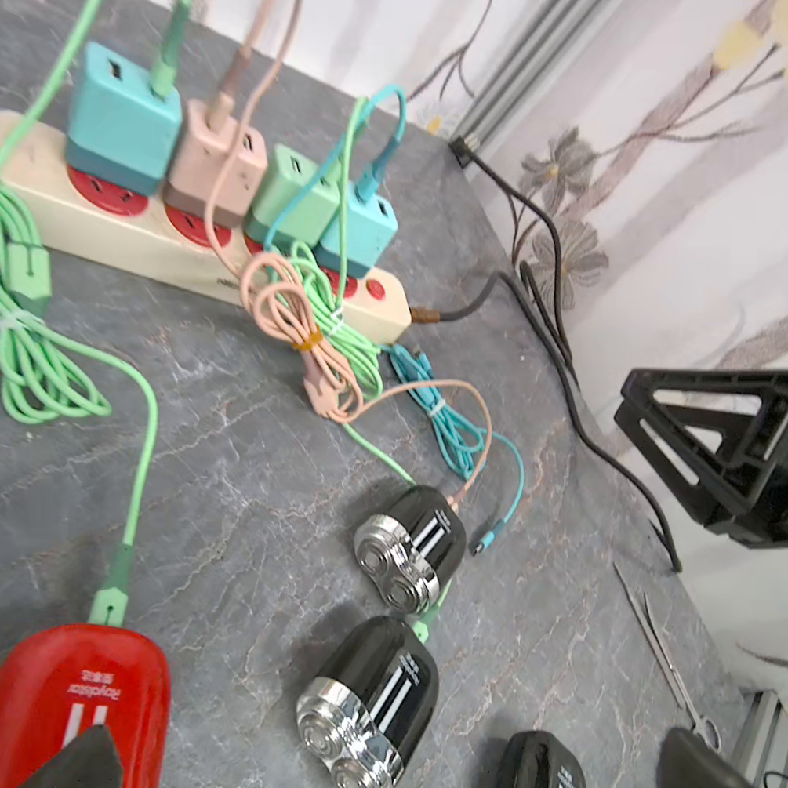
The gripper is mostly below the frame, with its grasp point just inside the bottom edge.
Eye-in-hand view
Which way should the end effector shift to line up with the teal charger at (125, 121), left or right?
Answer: Left, no doubt.
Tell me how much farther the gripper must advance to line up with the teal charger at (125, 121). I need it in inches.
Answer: Roughly 8.4 in ahead of the tips.
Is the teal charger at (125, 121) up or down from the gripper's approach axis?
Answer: Move the gripper up.
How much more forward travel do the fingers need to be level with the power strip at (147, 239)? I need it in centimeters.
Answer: Something like 22.5 cm.
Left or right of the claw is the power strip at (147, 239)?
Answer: Looks like left.
